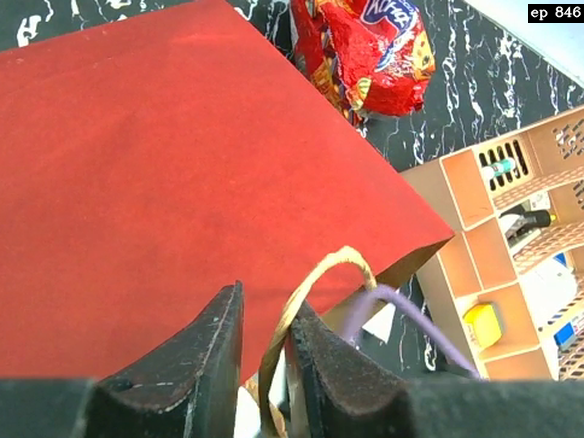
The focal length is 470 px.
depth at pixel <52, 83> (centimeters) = 28.4
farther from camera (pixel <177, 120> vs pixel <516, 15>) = pixel <516, 15>
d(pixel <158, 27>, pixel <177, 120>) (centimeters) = 11.0
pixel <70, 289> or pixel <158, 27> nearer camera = pixel <70, 289>
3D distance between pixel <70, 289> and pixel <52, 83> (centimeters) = 15.0
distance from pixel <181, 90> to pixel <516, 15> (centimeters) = 71.8
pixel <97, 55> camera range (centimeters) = 31.0
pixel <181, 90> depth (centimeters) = 29.7
